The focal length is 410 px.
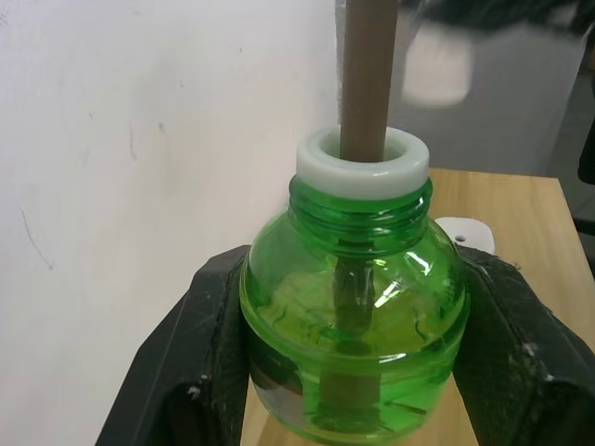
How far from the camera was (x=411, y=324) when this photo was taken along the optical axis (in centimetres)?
6.7

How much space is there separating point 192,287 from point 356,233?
30 mm

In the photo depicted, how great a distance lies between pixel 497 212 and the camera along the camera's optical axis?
17.29 inches

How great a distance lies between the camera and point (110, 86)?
21.3 cm

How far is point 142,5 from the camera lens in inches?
8.98

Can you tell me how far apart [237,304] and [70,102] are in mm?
166

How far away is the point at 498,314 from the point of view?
0.07 metres

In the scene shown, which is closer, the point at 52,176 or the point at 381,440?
the point at 381,440

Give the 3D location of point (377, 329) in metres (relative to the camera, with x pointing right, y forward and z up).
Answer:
(0.013, 0.066, -0.017)

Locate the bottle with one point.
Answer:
(353, 327)

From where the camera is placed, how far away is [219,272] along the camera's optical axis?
0.251 ft

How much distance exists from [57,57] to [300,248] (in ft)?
0.57

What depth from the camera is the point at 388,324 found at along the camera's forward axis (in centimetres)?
6.6

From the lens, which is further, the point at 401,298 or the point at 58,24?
the point at 58,24

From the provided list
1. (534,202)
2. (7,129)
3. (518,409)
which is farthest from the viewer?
(534,202)

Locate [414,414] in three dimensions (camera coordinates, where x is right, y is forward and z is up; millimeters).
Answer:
(21, 73, -34)

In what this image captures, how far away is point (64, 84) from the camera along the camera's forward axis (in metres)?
0.19
